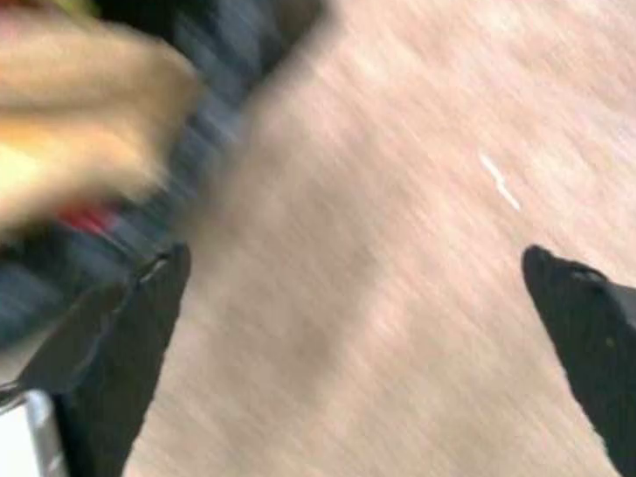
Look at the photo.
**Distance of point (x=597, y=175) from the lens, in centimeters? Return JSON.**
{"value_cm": 42.2}

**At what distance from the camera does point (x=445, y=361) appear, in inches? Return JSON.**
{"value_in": 13.3}

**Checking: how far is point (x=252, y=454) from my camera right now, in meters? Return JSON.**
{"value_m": 0.318}

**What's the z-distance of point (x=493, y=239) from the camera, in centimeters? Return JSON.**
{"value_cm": 39.2}

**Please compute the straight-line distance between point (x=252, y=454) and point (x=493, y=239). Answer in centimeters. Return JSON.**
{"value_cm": 25.6}

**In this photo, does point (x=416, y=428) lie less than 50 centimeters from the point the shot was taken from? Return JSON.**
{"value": true}

